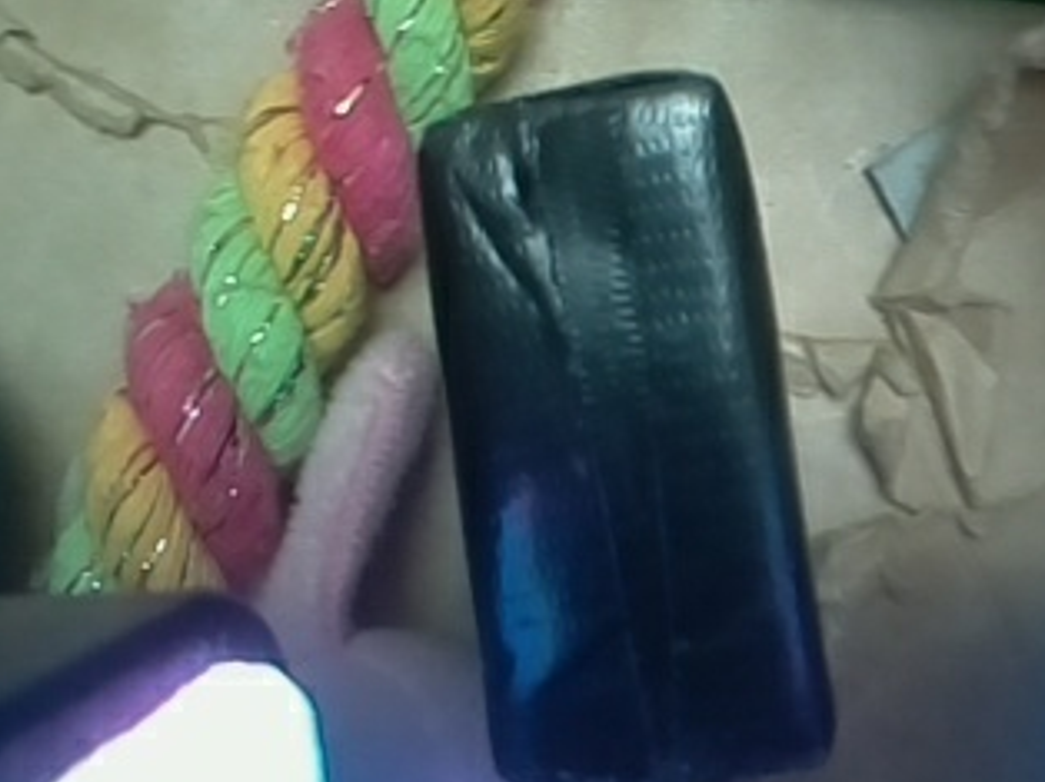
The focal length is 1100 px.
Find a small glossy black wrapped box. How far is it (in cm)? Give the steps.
Pixel: (630, 427)
Endpoints: (459, 458), (785, 415)
Size in pixels = sqrt((785 - 459)^2 + (458 - 415)^2) = 329 px
True size: about 2.1 cm
Distance from the camera = focal length * true size / size in pixels = 1100 * 2.1 / 329 = 7.0 cm
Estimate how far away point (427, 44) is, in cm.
9.6
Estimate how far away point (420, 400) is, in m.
0.099
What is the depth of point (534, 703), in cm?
7.0
